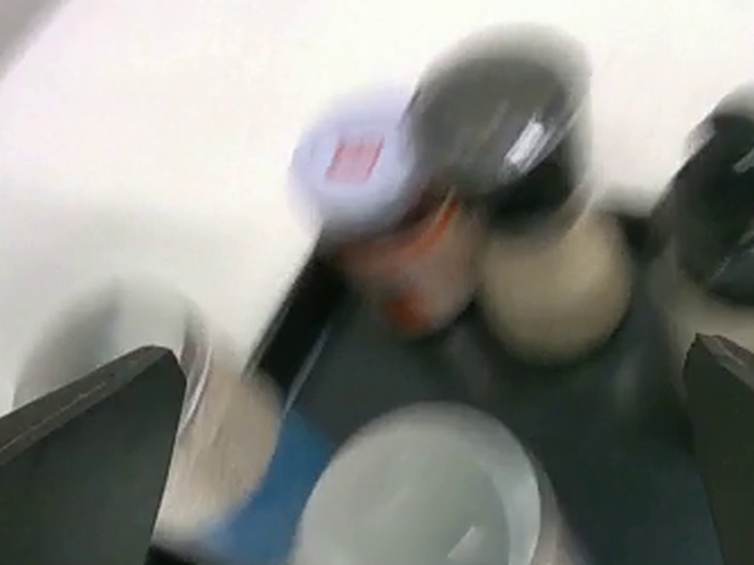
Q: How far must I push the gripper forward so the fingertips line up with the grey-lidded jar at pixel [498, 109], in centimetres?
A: 14.5 centimetres
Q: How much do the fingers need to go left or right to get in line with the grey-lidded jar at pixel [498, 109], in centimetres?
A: right 1.9 centimetres
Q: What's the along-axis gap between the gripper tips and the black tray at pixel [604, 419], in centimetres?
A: 9.9 centimetres
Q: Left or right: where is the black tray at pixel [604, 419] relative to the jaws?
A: right
